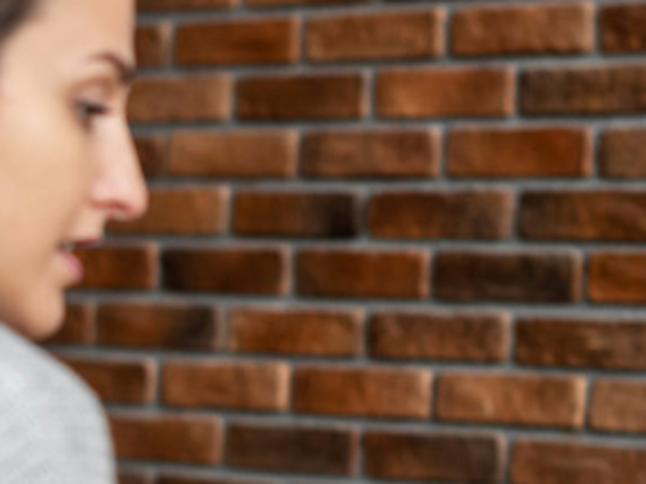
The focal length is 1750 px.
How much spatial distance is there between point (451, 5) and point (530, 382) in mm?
571

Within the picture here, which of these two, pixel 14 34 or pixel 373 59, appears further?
pixel 373 59

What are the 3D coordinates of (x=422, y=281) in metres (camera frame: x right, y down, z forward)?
(0.15, 0.06, 2.62)

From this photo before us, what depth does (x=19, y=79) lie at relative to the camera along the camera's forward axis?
3.48 ft

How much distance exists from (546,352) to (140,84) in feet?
2.69

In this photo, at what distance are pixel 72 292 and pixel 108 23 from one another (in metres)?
1.81

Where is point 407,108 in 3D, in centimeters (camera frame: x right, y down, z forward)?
(13, -20, 263)

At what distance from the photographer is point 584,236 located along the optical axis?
2.51 m

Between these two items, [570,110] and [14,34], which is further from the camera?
[570,110]

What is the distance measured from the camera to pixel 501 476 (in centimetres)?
255

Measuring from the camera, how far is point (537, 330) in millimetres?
2534

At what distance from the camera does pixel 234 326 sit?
2.76 meters

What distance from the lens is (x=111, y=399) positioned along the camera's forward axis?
2861 mm

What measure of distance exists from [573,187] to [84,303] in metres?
0.86

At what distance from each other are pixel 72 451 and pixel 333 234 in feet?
5.77

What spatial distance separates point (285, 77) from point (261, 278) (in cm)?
32

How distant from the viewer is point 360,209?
267cm

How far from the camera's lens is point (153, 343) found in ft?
9.28

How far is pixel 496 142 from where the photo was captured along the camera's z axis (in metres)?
2.57

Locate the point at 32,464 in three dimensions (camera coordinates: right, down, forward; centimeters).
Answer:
(-15, 12, 92)

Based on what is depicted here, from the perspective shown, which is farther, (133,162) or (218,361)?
(218,361)
